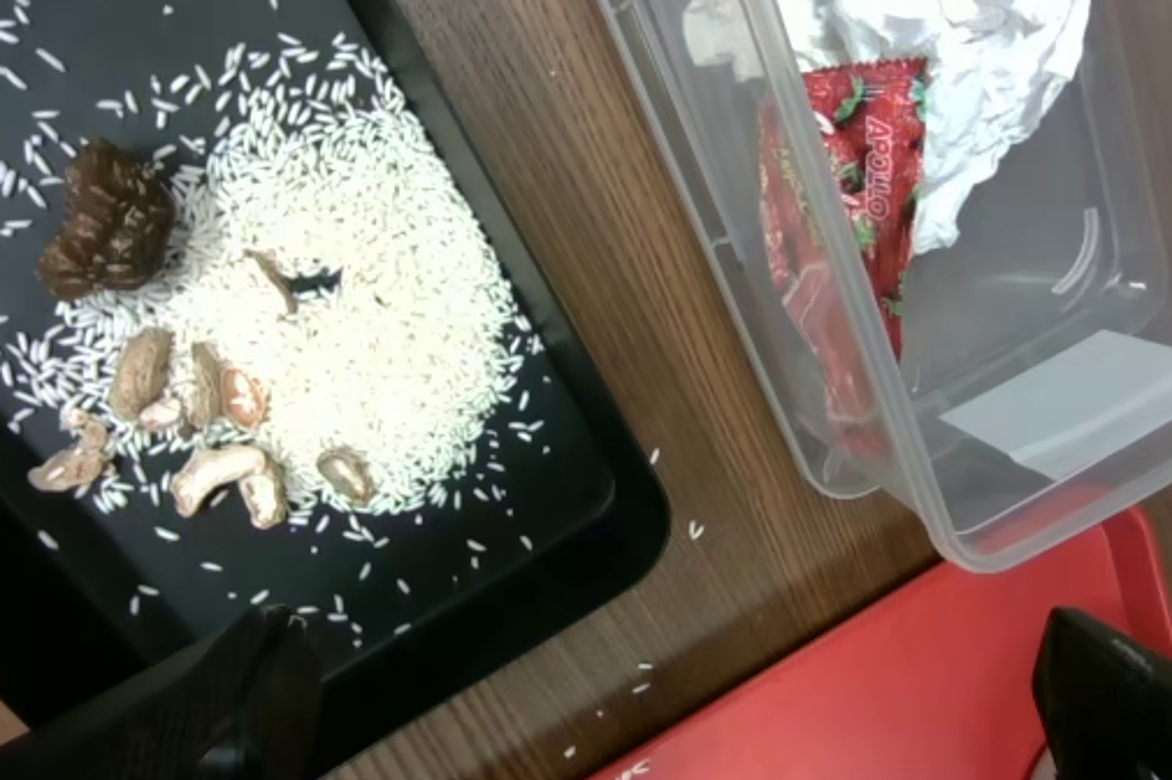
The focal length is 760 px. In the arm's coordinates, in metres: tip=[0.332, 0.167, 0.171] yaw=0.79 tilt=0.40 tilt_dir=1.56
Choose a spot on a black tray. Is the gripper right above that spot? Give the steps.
Black tray: pixel (33, 620)
Spot straight below the gripper: (527, 387)
Error right in the image ≈ -0.151 m
Error up in the image ≈ -0.064 m
Image right, in the arm's axes = (cos(yaw), sin(yaw)) = (cos(0.79), sin(0.79)) = (0.704, 0.710)
Image up, in the arm's axes = (-sin(yaw), cos(yaw)) = (-0.710, 0.704)
Move = error right × image right + error up × image up = -0.151 × (0.704, 0.710) + (-0.064) × (-0.710, 0.704) = (-0.061, -0.152) m
Goal = tip + move = (0.332, 0.167) + (-0.061, -0.152) = (0.271, 0.015) m
Length of the move = √((-0.061)² + (-0.152)²) = 0.164 m
Lined up (within 0.02 m)? 0.164 ≥ 0.02, so no
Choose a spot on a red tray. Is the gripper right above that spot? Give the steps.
Red tray: pixel (894, 711)
Spot straight below the gripper: (527, 387)
Error right in the image ≈ 0.162 m
Error up in the image ≈ -0.161 m
Image right, in the arm's axes = (cos(yaw), sin(yaw)) = (cos(0.79), sin(0.79)) = (0.704, 0.710)
Image up, in the arm's axes = (-sin(yaw), cos(yaw)) = (-0.710, 0.704)
Move = error right × image right + error up × image up = 0.162 × (0.704, 0.710) + (-0.161) × (-0.710, 0.704) = (0.228, 0.002) m
Goal = tip + move = (0.332, 0.167) + (0.228, 0.002) = (0.560, 0.169) m
Length of the move = √(0.228² + 0.002²) = 0.228 m
Lined up (within 0.02 m)? 0.228 ≥ 0.02, so no
